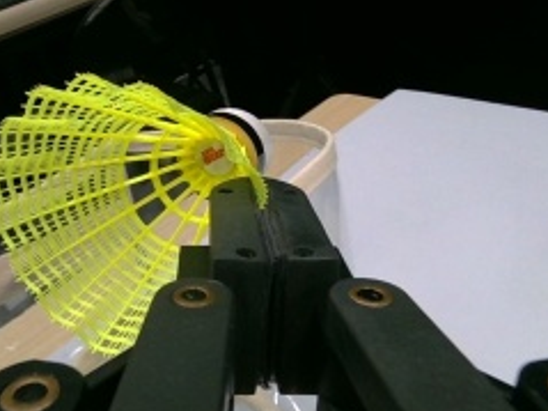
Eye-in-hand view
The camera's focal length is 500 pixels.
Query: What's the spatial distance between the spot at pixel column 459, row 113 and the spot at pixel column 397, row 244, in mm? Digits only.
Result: 253
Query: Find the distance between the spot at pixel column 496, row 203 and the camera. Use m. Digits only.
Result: 0.484
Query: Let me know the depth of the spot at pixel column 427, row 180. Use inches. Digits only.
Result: 20.7
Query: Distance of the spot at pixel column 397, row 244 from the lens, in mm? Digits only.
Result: 453
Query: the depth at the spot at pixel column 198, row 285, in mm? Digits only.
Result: 76
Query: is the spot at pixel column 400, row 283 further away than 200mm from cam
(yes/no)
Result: yes
